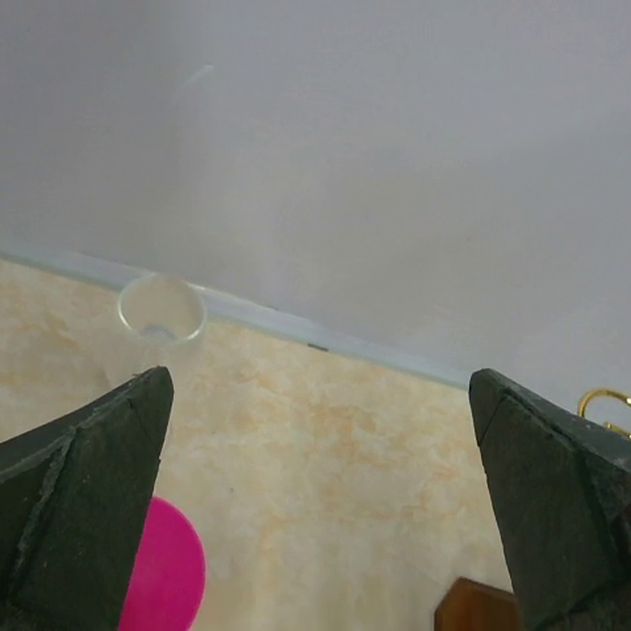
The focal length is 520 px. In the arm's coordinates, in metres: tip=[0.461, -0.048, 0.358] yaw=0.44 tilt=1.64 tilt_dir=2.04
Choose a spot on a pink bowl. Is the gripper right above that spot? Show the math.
Pink bowl: at (163, 597)
Spot straight below the gripper: (200, 570)
Offset right in the image ≈ -0.014 m
Offset up in the image ≈ -0.008 m
Image right, in the arm's axes = (cos(yaw), sin(yaw)) = (cos(0.44), sin(0.44)) = (0.905, 0.426)
Image up, in the arm's axes = (-sin(yaw), cos(yaw)) = (-0.426, 0.905)
Move = offset right × image right + offset up × image up = -0.014 × (0.905, 0.426) + (-0.008) × (-0.426, 0.905) = (-0.009, -0.013) m
New position = tip + move = (0.461, -0.048) + (-0.009, -0.013) = (0.452, -0.061) m
Distance to move = √((-0.009)² + (-0.013)²) = 0.016 m
Lined up (within 0.02 m)? 0.016 < 0.02, so yes
